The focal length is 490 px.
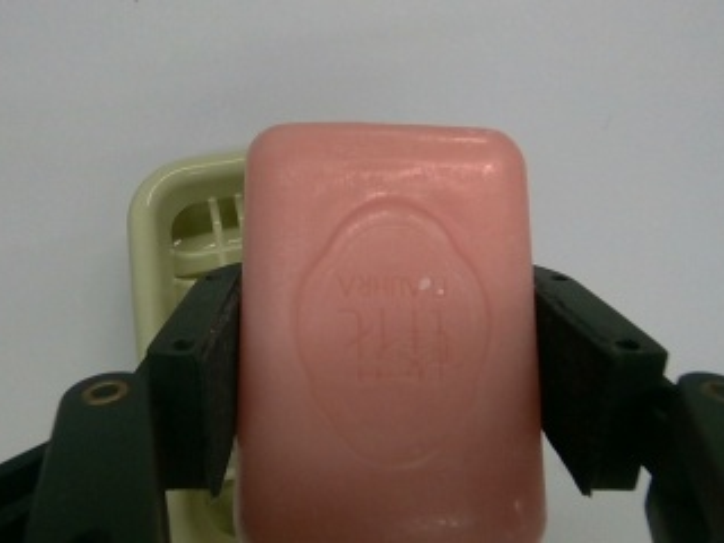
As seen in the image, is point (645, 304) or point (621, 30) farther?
point (621, 30)

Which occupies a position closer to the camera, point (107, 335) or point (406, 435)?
point (406, 435)

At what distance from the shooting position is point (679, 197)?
8.25 inches

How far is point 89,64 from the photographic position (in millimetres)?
195

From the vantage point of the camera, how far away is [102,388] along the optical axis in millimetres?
64

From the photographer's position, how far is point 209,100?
19.6 cm

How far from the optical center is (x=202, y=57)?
20.3 centimetres

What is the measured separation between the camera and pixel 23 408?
0.149 meters

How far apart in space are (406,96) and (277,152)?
0.468ft

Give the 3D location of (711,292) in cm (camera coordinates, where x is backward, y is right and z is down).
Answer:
(-19.6, 13.3, 0.8)

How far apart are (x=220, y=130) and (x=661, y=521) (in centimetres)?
18.1

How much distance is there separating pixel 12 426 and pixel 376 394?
0.135 m

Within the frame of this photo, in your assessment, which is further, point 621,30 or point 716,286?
point 621,30

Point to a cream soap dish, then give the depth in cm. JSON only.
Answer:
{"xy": [177, 216], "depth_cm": 15.3}

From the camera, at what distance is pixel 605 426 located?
73 mm

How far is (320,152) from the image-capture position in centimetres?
8.2

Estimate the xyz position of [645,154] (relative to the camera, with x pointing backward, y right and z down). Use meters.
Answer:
(-0.215, 0.119, -0.049)

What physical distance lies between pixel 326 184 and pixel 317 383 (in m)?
0.033
